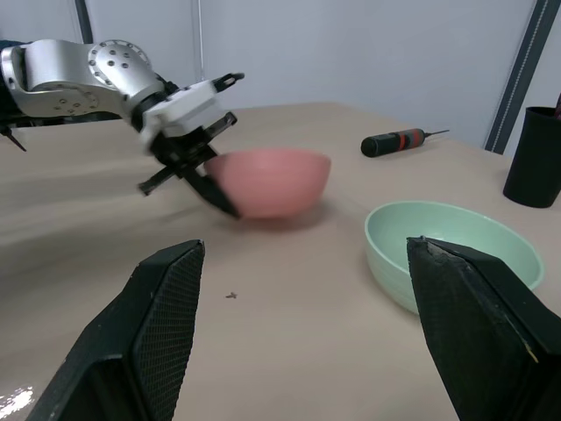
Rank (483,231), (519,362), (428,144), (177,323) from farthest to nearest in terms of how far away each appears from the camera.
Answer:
(428,144) → (483,231) → (177,323) → (519,362)

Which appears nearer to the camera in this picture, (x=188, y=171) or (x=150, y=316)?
(x=150, y=316)

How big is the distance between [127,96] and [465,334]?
1.089 ft

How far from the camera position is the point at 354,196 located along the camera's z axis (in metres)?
0.447

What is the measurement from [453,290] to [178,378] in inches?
2.50

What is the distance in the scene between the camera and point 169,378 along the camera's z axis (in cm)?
7.1

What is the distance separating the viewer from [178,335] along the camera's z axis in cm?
7.7

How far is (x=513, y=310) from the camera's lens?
0.199ft

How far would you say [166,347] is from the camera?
69 mm

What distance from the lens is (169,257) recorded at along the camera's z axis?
8.2 centimetres

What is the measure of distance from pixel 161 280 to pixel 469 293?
0.062m

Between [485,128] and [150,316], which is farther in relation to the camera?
[485,128]

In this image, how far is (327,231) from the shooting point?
37.0cm

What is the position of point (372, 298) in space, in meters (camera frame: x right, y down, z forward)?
(0.080, 0.073, 0.286)

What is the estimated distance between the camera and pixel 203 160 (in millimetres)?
352

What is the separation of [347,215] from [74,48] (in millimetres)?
321

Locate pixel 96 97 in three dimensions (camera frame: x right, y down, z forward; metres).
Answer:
(-0.168, -0.106, 0.323)
